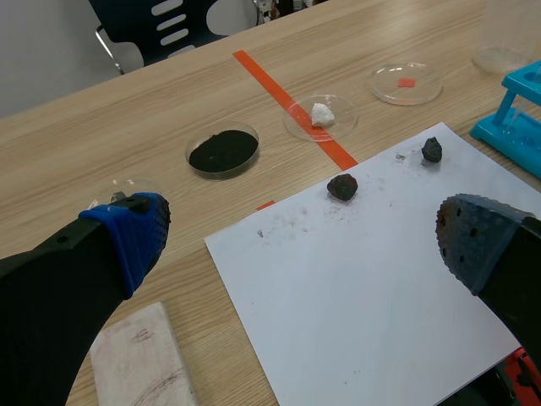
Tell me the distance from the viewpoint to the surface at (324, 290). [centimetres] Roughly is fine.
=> 28 centimetres
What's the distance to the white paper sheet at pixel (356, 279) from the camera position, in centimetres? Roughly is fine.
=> 28 centimetres
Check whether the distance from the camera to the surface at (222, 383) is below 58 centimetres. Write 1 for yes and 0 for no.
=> 1
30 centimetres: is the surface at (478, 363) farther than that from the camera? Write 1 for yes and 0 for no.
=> 0
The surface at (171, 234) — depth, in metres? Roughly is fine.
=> 0.34 metres
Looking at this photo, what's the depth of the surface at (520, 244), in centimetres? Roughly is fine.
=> 8 centimetres
